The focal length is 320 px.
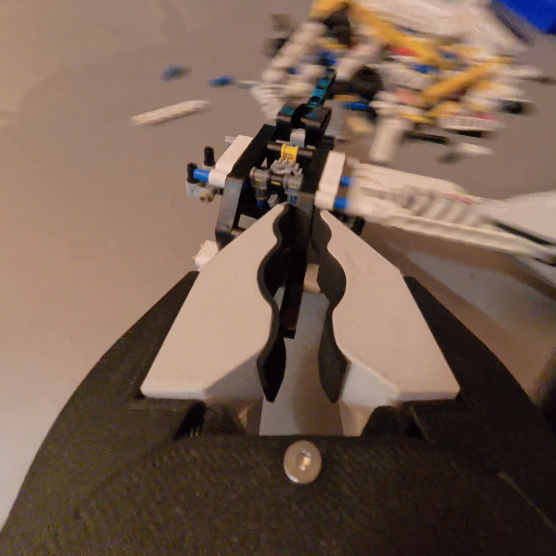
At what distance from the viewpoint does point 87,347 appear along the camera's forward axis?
17.4 cm

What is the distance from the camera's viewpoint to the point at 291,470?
0.053m

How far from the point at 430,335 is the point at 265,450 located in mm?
46

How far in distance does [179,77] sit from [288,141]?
0.150 m

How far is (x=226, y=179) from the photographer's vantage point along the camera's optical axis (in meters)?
0.135

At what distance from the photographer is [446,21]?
0.859 ft

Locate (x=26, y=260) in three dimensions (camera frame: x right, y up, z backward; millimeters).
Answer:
(-138, 11, -190)

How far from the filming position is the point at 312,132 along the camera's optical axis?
0.487 ft

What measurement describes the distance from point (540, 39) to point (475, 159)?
213 millimetres

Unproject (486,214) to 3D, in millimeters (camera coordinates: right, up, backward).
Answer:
(88, 27, -123)

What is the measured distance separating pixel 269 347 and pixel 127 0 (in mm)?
360

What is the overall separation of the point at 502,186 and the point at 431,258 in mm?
93

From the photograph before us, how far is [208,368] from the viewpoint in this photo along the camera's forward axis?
0.239 feet

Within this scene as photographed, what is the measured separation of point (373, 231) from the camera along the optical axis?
202 mm

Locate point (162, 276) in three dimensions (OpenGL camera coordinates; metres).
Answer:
(-0.065, 0.002, -0.188)

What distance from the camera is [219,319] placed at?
8.4 centimetres

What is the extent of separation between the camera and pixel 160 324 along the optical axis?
8.4 cm

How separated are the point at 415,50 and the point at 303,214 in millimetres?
230
